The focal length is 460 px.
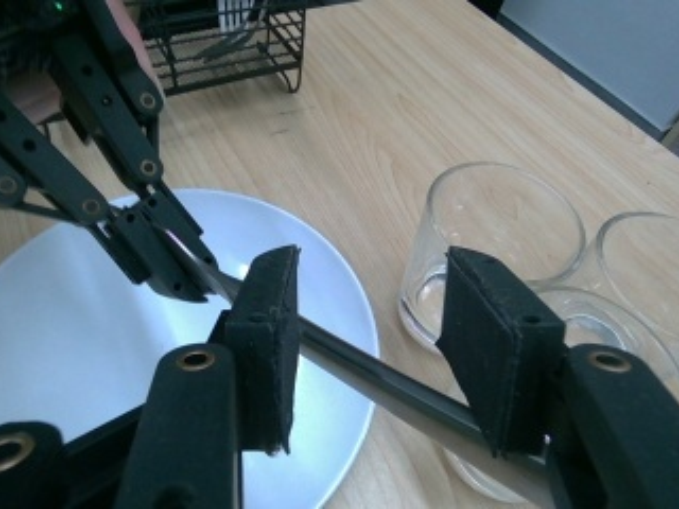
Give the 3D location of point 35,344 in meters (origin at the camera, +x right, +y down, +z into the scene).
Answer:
(-0.149, 0.044, 0.221)

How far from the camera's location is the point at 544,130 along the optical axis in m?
0.395

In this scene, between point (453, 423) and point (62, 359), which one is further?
point (62, 359)

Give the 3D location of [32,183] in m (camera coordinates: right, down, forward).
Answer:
(-0.092, -0.021, 0.136)

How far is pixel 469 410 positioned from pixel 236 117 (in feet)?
1.057

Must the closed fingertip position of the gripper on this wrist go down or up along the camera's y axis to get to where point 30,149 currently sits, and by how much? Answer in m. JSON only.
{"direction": "up", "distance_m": 0.040}

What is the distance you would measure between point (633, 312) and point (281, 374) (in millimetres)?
167

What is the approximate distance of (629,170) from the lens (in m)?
0.376

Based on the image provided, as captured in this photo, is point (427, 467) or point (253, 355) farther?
point (427, 467)

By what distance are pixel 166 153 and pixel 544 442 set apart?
0.313m

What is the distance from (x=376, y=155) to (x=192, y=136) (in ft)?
0.456

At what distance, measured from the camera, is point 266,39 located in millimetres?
404

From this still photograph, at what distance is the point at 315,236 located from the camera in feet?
0.874

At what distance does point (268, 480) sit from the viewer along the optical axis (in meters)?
0.199

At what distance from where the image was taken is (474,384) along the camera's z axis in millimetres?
87

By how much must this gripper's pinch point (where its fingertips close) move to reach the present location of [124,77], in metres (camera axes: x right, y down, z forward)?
(-0.076, -0.065, 0.033)

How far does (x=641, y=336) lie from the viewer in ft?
0.601

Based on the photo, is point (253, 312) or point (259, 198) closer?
point (253, 312)

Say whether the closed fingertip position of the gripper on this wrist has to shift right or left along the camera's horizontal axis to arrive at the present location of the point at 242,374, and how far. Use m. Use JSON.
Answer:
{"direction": "left", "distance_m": 0.022}

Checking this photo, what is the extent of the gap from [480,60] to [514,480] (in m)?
0.452

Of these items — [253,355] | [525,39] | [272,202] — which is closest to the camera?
[253,355]

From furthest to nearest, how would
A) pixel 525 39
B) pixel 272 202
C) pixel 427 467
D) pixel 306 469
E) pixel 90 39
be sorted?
pixel 525 39 > pixel 272 202 > pixel 427 467 > pixel 306 469 > pixel 90 39

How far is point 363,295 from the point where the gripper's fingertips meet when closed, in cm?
13.3

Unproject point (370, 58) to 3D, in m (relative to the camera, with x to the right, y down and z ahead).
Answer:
(0.029, -0.185, 0.433)

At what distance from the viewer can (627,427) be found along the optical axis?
5.7cm

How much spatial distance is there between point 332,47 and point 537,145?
20.8cm

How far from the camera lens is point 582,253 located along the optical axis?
0.201 metres
